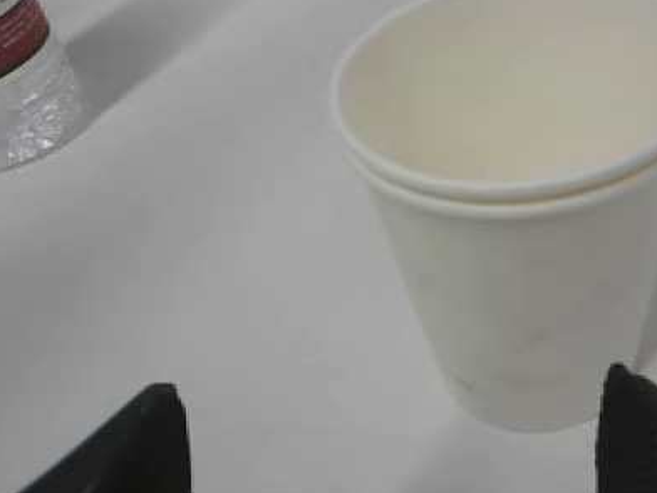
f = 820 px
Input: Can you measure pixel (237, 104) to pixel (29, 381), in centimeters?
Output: Somewhere around 14.1 cm.
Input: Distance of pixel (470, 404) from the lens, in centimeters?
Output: About 20.1 cm from the camera.
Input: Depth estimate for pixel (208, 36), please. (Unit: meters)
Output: It's about 0.388 m away.
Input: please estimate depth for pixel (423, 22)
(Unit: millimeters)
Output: 188 mm, roughly.
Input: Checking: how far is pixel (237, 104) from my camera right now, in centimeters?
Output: It's about 34.0 cm away.
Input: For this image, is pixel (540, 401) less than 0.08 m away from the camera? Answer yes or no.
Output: no
